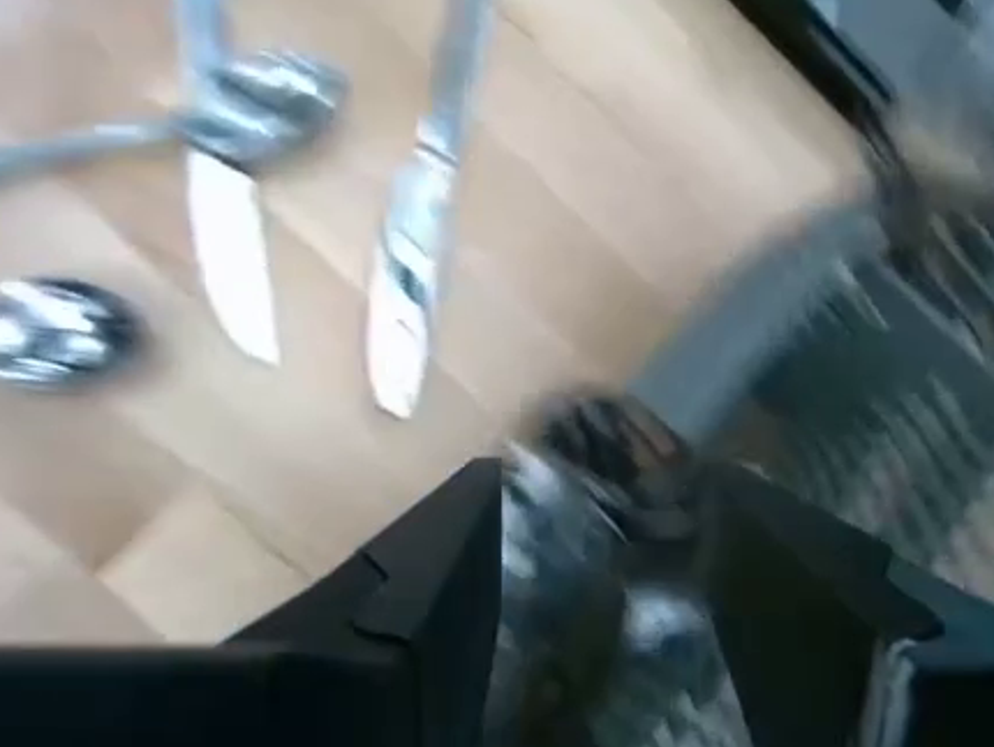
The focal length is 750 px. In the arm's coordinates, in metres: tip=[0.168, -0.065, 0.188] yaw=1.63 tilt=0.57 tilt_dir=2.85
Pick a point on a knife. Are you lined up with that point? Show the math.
Knife: at (412, 239)
Spot straight below the gripper: (456, 488)
Offset right in the image ≈ -0.020 m
Offset up in the image ≈ 0.101 m
Image right, in the arm's axes = (cos(yaw), sin(yaw)) = (cos(1.63), sin(1.63)) = (-0.059, 0.998)
Image up, in the arm's axes = (-sin(yaw), cos(yaw)) = (-0.998, -0.059)
Move = offset right * image right + offset up * image up = -0.020 * (-0.059, 0.998) + 0.101 * (-0.998, -0.059) = (-0.100, -0.026) m
Target = tip + move = (0.168, -0.065) + (-0.100, -0.026) = (0.068, -0.091) m
Length of the move = sqrt((-0.100)^2 + (-0.026)^2) = 0.103 m
Lined up (within 0.02 m)? 0.103 >= 0.02, so no
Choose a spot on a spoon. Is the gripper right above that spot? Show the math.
Spoon: at (47, 331)
Spot straight below the gripper: (456, 488)
Offset right in the image ≈ -0.143 m
Offset up in the image ≈ 0.052 m
Image right, in the arm's axes = (cos(yaw), sin(yaw)) = (cos(1.63), sin(1.63)) = (-0.059, 0.998)
Image up, in the arm's axes = (-sin(yaw), cos(yaw)) = (-0.998, -0.059)
Move = offset right * image right + offset up * image up = -0.143 * (-0.059, 0.998) + 0.052 * (-0.998, -0.059) = (-0.043, -0.146) m
Target = tip + move = (0.168, -0.065) + (-0.043, -0.146) = (0.125, -0.211) m
Length of the move = sqrt((-0.043)^2 + (-0.146)^2) = 0.152 m
Lined up (within 0.02 m)? 0.152 >= 0.02, so no
